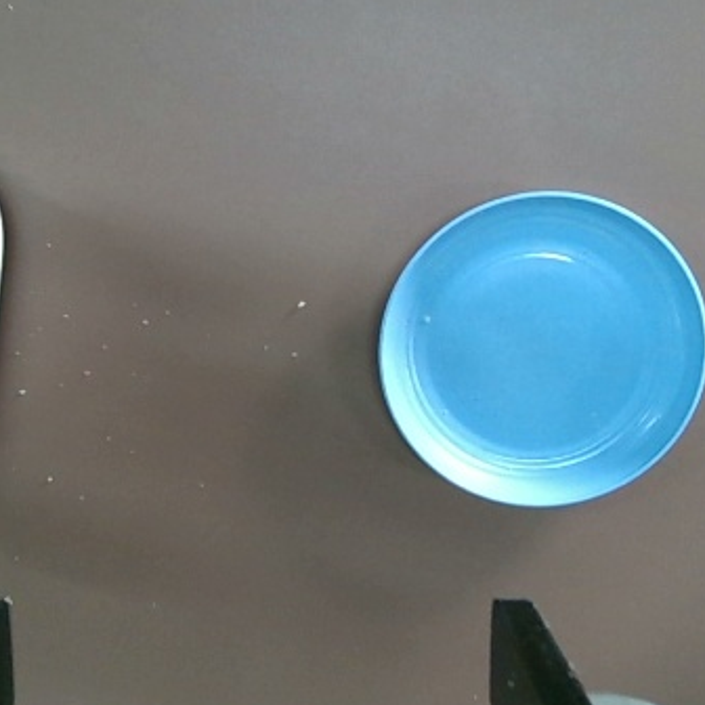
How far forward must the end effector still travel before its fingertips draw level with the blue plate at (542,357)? ~13.9 in
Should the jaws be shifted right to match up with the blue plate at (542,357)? yes
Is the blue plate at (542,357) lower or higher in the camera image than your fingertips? higher
